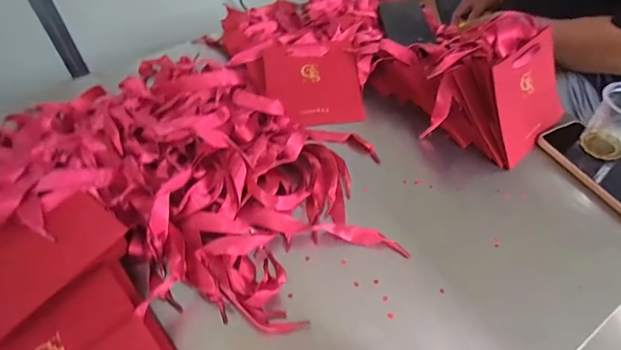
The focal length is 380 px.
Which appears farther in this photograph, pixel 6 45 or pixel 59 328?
pixel 6 45

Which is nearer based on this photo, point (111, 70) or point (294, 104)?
point (294, 104)

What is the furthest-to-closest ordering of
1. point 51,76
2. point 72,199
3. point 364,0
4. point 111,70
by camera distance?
point 51,76, point 111,70, point 364,0, point 72,199

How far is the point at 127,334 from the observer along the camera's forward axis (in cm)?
33.3

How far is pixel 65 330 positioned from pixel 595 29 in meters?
0.915

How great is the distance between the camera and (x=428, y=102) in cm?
54.0

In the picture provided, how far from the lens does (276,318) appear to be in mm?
374

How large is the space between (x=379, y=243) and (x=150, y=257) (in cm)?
24.6

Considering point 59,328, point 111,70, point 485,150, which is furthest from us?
point 111,70

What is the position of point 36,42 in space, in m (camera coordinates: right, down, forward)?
(-0.905, -0.439, 1.253)

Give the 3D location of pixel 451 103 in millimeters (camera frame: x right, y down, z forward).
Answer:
(191, -97, 512)

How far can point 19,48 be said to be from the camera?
1.222 m

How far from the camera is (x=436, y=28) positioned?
0.619 meters

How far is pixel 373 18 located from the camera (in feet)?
2.075

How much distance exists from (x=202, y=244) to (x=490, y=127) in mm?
379

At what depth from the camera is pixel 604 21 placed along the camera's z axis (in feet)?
2.208

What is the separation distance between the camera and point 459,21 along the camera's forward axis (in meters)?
1.018

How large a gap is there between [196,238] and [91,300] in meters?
0.109

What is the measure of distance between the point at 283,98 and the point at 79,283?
355 millimetres

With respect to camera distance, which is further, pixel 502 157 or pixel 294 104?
pixel 294 104

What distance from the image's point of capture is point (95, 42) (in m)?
1.128

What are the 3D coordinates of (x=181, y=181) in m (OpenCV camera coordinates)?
(-0.141, 0.007, 0.413)
